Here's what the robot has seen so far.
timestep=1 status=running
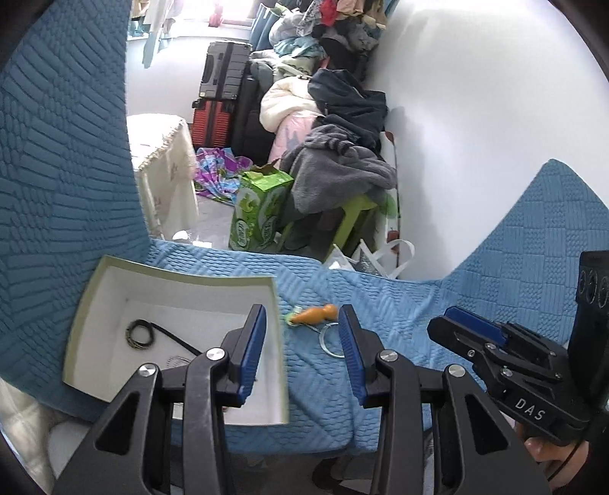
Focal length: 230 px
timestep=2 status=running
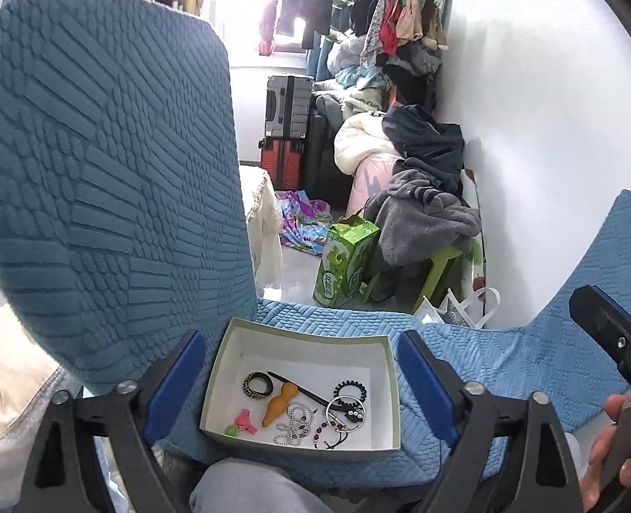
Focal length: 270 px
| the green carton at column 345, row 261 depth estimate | 911 mm |
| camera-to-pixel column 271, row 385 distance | 394 mm |
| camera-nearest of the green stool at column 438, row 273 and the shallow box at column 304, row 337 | the shallow box |
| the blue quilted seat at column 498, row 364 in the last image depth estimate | 469 mm |
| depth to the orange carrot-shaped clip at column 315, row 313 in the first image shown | 367 mm |
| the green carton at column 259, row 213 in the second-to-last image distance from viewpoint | 810 mm |
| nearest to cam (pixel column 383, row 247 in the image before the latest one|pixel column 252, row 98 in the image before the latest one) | pixel column 383, row 247 in the image before the latest one |
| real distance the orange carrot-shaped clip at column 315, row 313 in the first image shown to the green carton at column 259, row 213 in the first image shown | 529 mm |
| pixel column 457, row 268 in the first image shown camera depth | 529 mm |
